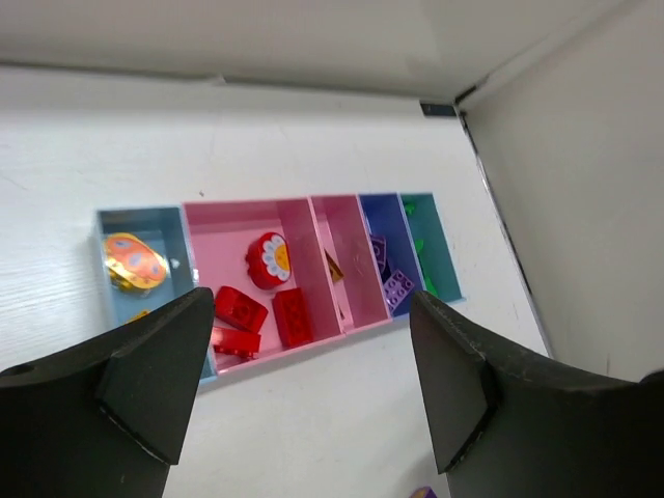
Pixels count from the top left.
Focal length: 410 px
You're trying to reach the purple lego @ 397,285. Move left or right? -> right
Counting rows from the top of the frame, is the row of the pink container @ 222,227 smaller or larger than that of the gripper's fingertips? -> smaller
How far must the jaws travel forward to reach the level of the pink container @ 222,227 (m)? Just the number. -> 0.246
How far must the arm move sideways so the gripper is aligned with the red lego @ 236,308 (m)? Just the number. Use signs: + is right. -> -0.092
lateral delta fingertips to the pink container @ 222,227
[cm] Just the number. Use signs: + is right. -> -11.7
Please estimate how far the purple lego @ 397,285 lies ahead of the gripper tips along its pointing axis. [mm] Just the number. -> 232
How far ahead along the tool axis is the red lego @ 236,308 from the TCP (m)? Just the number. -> 0.153
